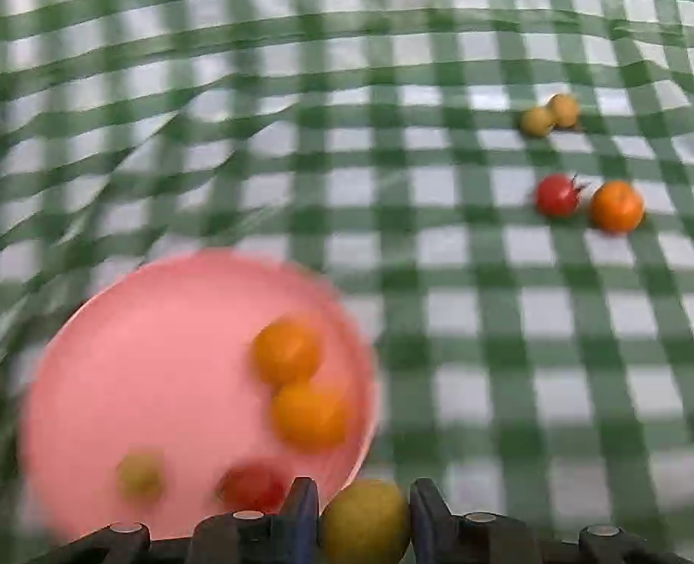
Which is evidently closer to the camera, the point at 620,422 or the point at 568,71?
the point at 620,422

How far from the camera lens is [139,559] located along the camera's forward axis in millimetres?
81

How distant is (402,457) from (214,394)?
0.358ft

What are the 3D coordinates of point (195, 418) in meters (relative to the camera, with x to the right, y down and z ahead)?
(-0.084, 0.073, 0.293)

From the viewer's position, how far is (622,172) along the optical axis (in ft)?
1.356

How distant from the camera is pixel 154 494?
0.259 m

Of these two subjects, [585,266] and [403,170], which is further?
[403,170]

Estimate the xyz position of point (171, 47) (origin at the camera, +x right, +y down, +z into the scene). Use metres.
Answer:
(-0.163, -0.223, 0.474)

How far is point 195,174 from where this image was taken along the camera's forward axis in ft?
1.376

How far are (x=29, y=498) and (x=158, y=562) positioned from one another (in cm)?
24.1

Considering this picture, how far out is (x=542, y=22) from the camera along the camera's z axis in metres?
0.474

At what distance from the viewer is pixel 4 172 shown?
1.360 ft

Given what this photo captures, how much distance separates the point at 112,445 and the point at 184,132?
268 mm

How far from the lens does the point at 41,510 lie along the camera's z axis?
259 mm

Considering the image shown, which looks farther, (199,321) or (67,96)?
(67,96)

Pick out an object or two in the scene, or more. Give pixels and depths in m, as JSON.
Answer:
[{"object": "pink plate", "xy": [141, 373], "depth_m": 0.310}, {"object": "tomato", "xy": [557, 196], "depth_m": 0.376}, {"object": "green checked cloth", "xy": [533, 320], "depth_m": 0.332}, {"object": "small yellow-green fruit", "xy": [365, 538], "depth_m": 0.116}]

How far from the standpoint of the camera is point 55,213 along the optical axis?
0.396m

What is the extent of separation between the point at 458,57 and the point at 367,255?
9.30 inches
